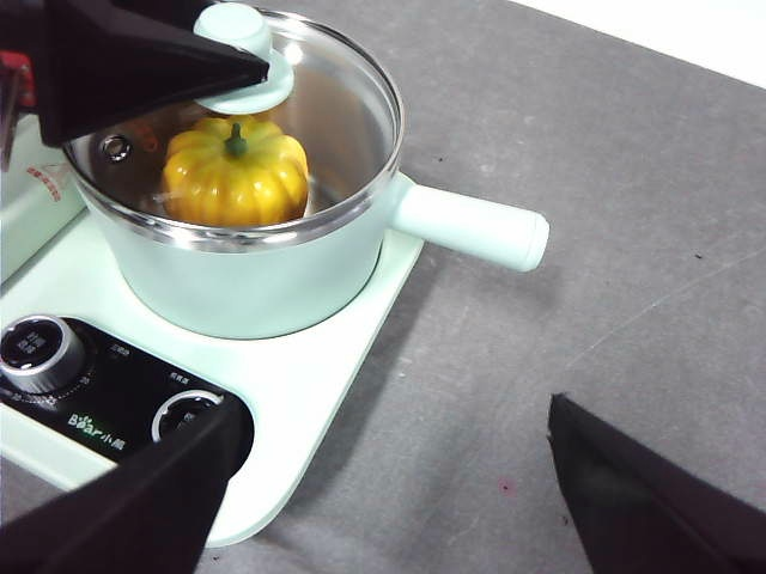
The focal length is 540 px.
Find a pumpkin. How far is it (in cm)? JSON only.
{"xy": [236, 179], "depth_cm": 28.0}
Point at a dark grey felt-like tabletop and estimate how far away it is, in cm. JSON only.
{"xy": [622, 179], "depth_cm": 48.5}
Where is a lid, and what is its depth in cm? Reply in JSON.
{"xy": [342, 113], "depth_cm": 29.7}
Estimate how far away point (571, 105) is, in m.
0.538
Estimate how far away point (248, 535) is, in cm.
24.5
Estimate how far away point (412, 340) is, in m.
0.367
